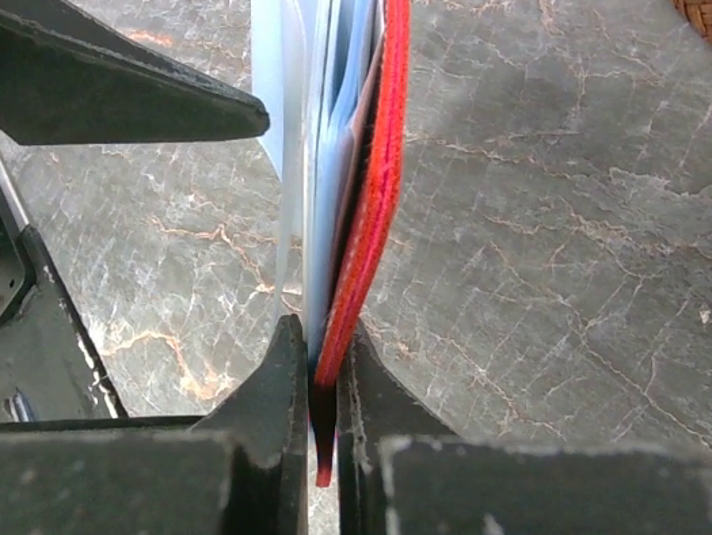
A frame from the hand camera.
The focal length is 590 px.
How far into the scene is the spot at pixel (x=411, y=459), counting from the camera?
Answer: About 3.3 centimetres
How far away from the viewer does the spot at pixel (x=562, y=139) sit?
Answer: About 23.3 centimetres
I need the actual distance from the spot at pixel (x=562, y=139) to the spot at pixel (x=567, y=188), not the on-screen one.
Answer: About 2.1 centimetres
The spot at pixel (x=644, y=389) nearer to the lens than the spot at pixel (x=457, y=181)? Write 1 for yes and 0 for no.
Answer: 1
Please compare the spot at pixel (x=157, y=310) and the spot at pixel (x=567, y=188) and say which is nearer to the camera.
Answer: The spot at pixel (x=567, y=188)
